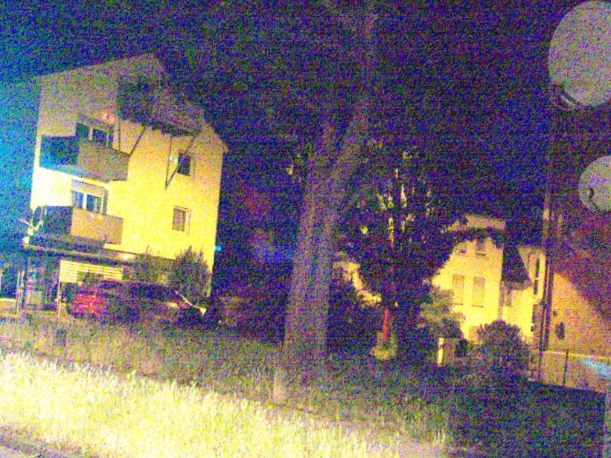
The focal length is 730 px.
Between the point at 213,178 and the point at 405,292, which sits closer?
the point at 405,292

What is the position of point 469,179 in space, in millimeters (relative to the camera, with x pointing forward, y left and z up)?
(21077, -4734, 1356)

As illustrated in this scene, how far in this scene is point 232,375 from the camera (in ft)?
36.3

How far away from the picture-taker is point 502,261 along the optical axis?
138 ft

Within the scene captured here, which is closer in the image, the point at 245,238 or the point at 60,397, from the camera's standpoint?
the point at 60,397

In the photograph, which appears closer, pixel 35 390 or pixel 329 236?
pixel 35 390

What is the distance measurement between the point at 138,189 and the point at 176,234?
311 cm

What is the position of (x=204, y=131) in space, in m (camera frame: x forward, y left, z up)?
(38.33, 5.03, 4.68)

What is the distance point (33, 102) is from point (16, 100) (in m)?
1.13

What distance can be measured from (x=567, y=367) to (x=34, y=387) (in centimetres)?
1344

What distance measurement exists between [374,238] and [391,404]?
1198 centimetres

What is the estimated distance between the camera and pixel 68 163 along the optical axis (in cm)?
3052

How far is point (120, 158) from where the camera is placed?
3251cm

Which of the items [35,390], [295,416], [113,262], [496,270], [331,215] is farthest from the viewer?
[496,270]

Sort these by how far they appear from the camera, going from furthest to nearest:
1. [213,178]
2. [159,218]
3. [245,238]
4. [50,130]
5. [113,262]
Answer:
[245,238] → [213,178] → [159,218] → [113,262] → [50,130]

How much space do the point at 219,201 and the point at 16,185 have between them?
10880 millimetres

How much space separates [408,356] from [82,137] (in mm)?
24351

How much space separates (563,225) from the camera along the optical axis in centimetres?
2174

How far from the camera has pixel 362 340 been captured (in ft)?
70.7

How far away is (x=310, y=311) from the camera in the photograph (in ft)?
39.5

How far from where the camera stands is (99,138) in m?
36.2

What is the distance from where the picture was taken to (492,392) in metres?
13.4

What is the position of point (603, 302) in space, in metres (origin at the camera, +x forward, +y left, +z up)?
(19.64, -8.23, -1.94)
